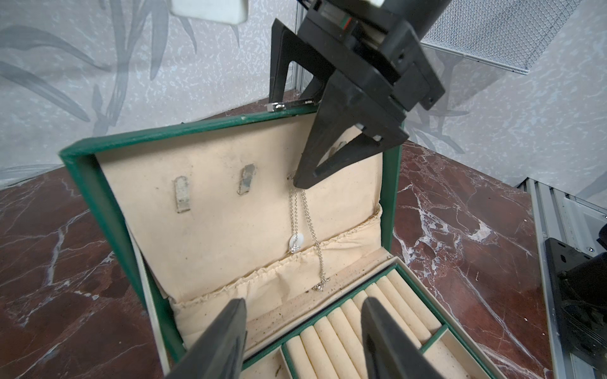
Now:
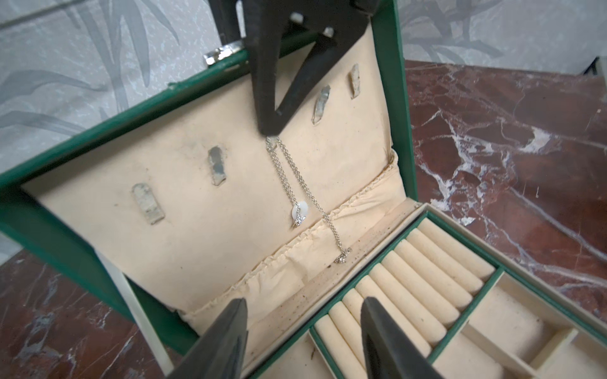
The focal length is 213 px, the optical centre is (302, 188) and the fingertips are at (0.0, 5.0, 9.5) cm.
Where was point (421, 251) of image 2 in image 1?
[386, 296]
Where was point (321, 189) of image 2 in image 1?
[317, 221]
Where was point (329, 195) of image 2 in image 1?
[322, 227]
